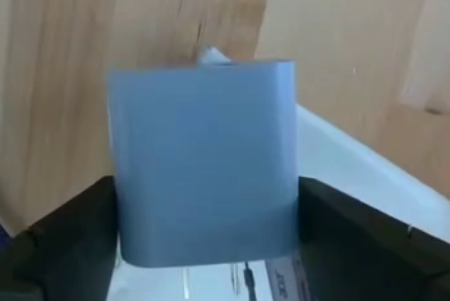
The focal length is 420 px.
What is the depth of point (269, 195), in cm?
9.1
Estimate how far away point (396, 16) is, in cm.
12.7
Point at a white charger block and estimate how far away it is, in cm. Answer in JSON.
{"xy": [203, 121], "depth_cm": 8.9}
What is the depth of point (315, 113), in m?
0.132
